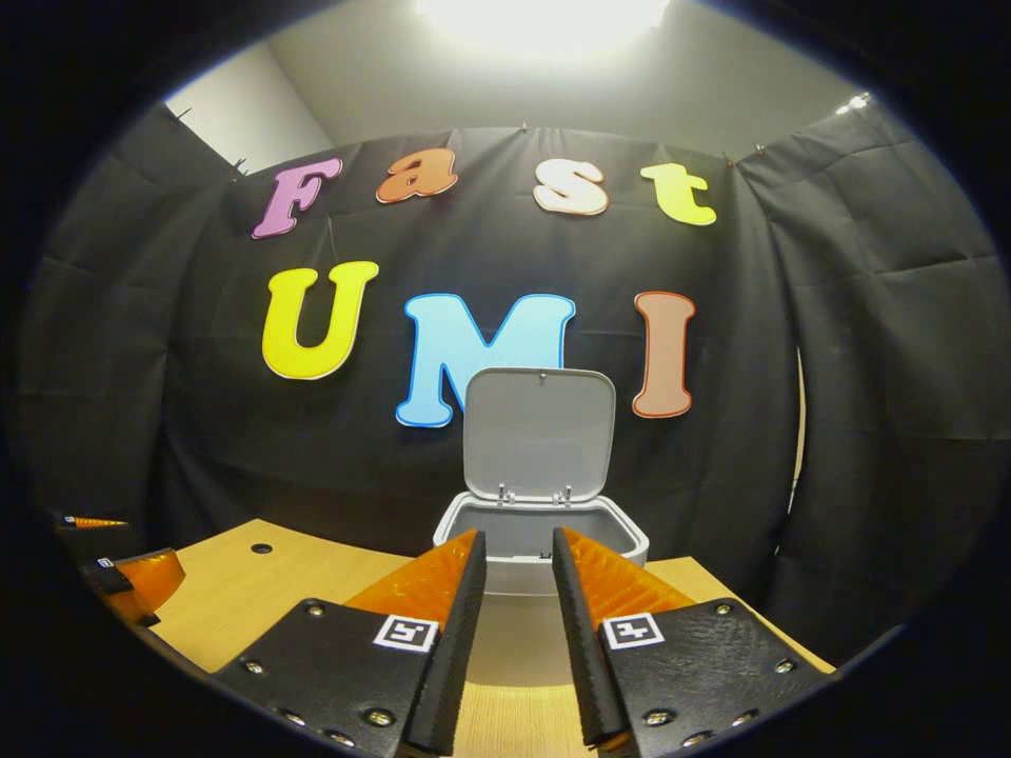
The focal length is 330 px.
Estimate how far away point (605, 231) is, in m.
0.655
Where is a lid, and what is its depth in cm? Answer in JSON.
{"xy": [536, 409], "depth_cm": 41.2}
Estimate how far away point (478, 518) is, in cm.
41.1
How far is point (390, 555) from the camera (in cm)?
62.7
